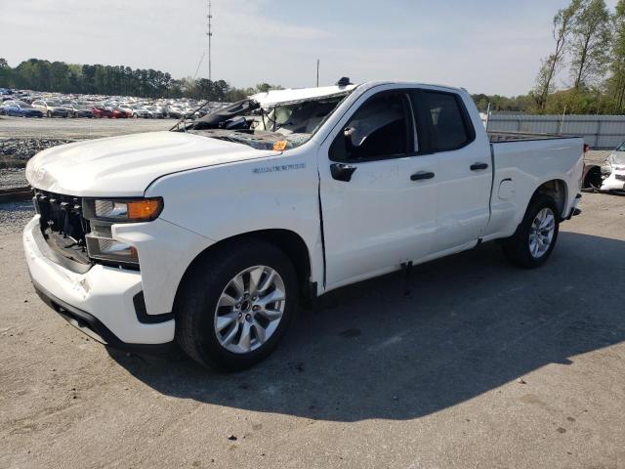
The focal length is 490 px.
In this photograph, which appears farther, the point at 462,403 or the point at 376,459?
the point at 462,403

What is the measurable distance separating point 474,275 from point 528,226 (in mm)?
782

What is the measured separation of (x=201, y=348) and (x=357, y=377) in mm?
1062

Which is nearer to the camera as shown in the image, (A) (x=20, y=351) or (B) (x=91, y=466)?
(B) (x=91, y=466)

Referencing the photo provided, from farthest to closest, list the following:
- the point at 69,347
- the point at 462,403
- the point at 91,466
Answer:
the point at 69,347 > the point at 462,403 > the point at 91,466

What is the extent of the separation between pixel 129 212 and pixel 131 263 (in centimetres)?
29

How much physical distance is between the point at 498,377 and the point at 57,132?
28456 millimetres

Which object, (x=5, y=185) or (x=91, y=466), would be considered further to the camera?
(x=5, y=185)

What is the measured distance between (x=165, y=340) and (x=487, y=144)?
339 cm

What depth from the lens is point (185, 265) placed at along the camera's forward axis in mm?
2875

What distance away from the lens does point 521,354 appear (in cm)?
372

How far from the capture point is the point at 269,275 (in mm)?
3312

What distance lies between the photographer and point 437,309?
4508 mm

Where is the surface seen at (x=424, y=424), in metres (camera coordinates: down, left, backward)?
(1.10, -0.65, -2.86)

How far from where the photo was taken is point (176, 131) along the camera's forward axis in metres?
4.57

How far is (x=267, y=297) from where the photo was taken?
3.36 metres

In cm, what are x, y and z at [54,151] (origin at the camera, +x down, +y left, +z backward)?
(-64, 200, -382)

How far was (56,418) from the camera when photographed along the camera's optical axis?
9.34 feet

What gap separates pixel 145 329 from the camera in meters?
2.84

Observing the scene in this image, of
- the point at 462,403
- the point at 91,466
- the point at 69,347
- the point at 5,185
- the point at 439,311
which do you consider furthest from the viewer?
the point at 5,185

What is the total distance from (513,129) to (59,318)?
24.0 meters

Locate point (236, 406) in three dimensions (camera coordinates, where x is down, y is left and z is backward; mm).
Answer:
(1042, 458, -2990)

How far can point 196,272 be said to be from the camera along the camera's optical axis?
302 centimetres
